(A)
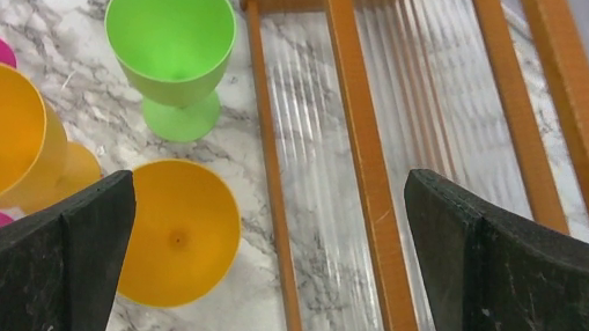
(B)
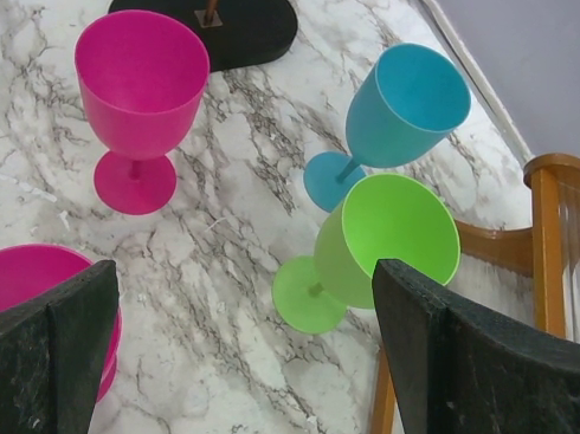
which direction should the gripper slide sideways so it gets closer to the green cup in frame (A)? left
